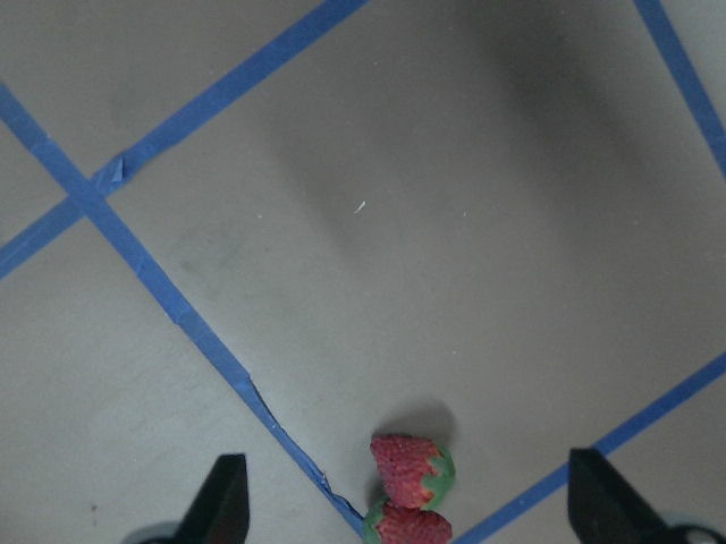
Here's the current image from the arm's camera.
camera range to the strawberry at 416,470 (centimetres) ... 23
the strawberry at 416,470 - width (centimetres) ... 3
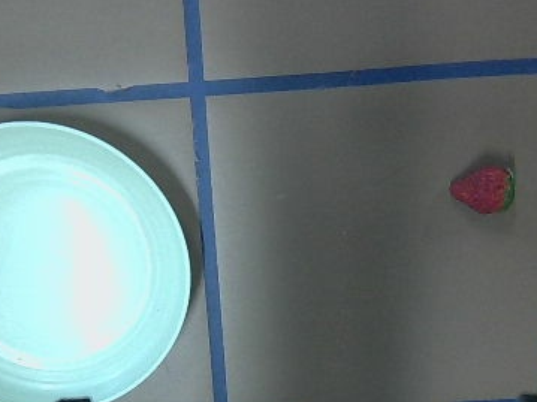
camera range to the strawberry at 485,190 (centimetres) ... 44
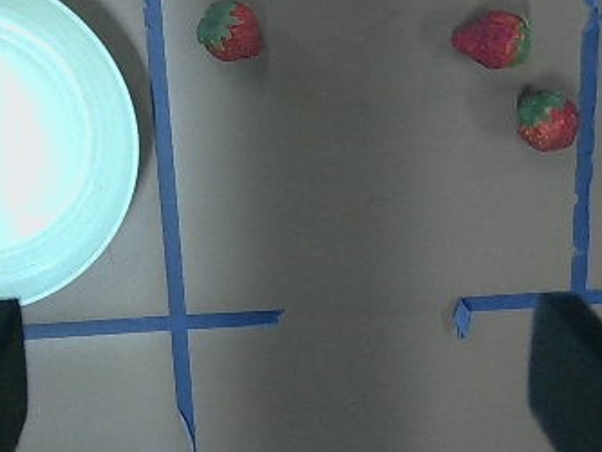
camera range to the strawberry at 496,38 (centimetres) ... 44
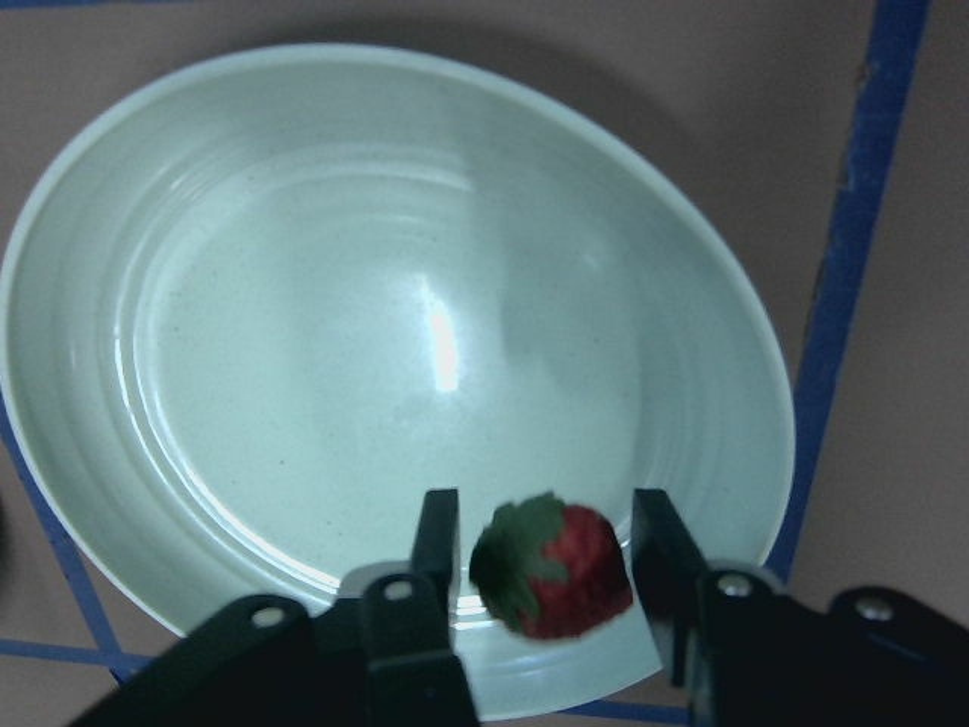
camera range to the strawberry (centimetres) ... 14
